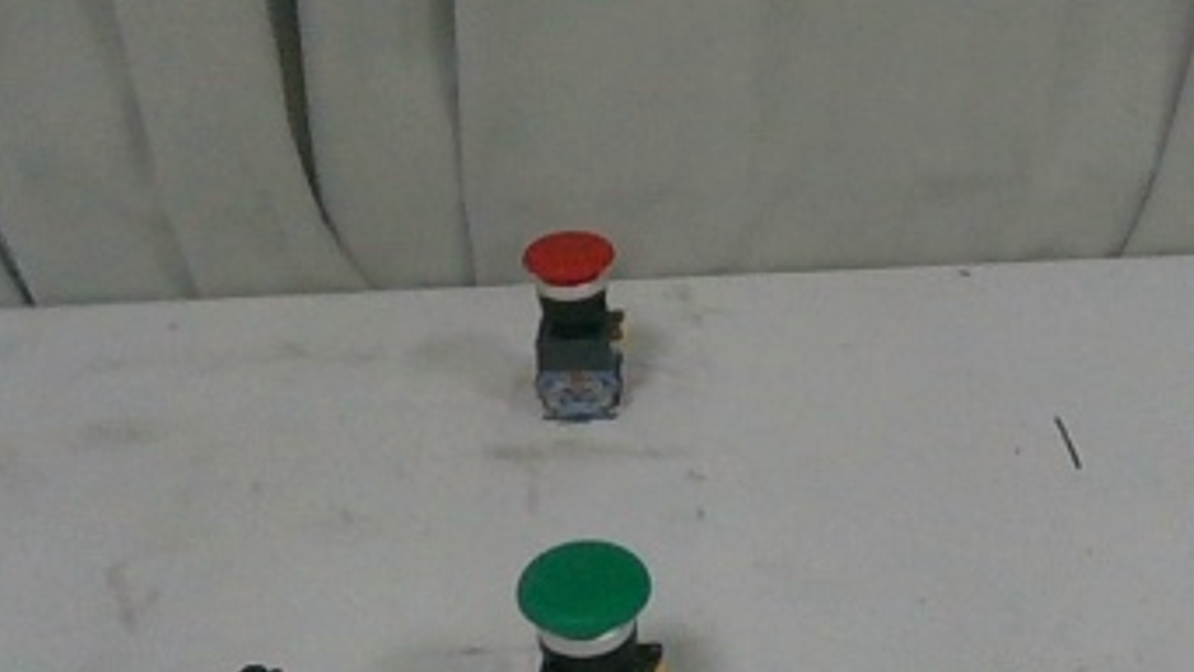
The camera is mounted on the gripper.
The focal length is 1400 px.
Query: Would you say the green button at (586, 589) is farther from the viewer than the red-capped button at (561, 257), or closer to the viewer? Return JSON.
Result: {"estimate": "closer"}
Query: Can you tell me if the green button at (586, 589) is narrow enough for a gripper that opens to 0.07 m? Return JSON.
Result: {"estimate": true}
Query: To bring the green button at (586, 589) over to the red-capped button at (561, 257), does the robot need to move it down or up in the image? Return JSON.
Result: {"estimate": "up"}
